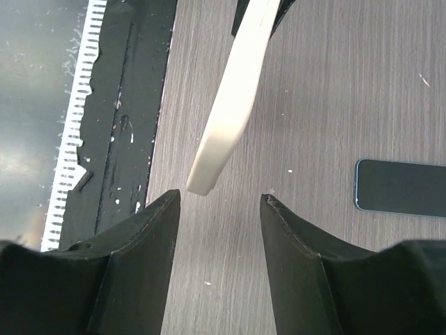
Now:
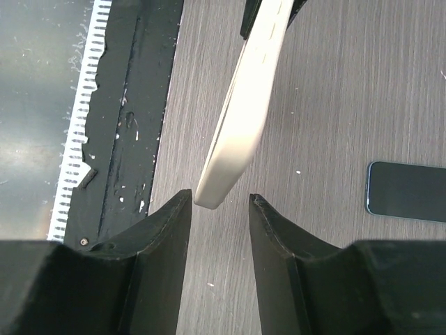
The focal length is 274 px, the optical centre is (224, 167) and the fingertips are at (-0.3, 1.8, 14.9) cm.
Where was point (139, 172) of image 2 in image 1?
[134, 174]
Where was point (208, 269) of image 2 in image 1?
[204, 267]
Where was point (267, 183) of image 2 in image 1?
[260, 182]
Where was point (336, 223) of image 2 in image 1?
[327, 219]
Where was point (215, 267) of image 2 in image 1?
[212, 266]
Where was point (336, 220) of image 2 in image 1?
[327, 217]
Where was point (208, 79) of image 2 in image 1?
[201, 82]
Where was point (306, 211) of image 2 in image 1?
[298, 208]
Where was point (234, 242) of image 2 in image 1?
[230, 240]
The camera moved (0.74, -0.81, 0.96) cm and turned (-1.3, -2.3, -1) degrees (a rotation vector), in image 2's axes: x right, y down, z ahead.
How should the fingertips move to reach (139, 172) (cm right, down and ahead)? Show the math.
In image 1: (134, 174)
Lens distortion: small
Corrected for the turn = (134, 174) rotated by (1.3, 2.3, 1) degrees = (146, 166)
Shift in x = 146 - 139 = 7 px, too small to triangulate
Estimated depth ≈ 36.6 cm
Right of the camera = (x - centre x) × depth / focal length = (139 - 224) × 36.6 / 274 = -11.4 cm
Down from the camera = (y - centre y) × depth / focal length = (172 - 167) × 36.6 / 274 = 0.7 cm
Offset = (right, down, depth) - fingertips = (-11.4, 0.7, 36.6) - (-0.3, 1.8, 14.9) = (-11.1, -1.1, 21.7) cm
Between the fingers? no
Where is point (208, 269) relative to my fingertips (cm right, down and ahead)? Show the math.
In image 1: (204, 267)
Lens distortion: small
Corrected for the turn = (204, 267) rotated by (1.3, 2.3, 1) degrees = (213, 260)
Shift in y = 260 - 269 = -9 px, too small to triangulate
Estimated depth ≈ 35.3 cm
Right of the camera = (x - centre x) × depth / focal length = (208 - 224) × 35.3 / 274 = -2.1 cm
Down from the camera = (y - centre y) × depth / focal length = (269 - 167) × 35.3 / 274 = 13.1 cm
Offset = (right, down, depth) - fingertips = (-2.1, 13.1, 35.3) - (-0.3, 1.8, 14.9) = (-1.8, 11.3, 20.4) cm
Between the fingers? no
